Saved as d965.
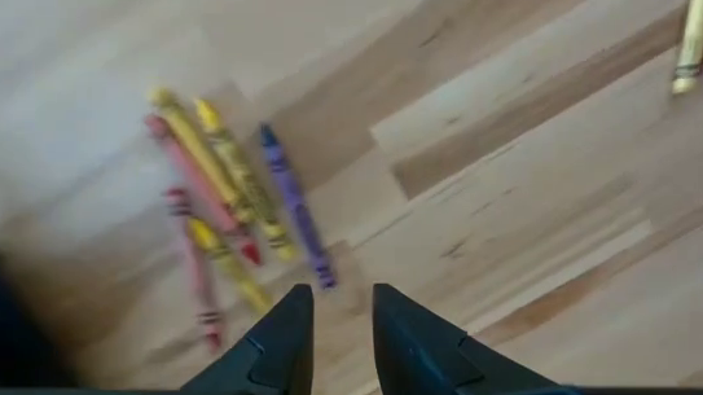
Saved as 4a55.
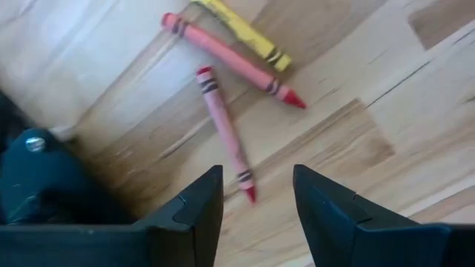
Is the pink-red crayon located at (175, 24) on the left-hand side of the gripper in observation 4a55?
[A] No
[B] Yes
[B] Yes
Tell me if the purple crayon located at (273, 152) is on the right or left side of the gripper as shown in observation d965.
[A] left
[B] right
[A] left
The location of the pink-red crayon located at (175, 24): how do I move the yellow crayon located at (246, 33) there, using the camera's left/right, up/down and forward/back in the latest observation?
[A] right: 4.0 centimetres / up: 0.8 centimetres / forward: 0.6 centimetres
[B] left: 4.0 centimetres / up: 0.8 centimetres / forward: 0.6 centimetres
[B] left: 4.0 centimetres / up: 0.8 centimetres / forward: 0.6 centimetres
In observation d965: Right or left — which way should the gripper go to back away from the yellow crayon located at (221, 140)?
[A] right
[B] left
[A] right
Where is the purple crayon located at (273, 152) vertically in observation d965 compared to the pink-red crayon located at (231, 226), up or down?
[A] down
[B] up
[B] up
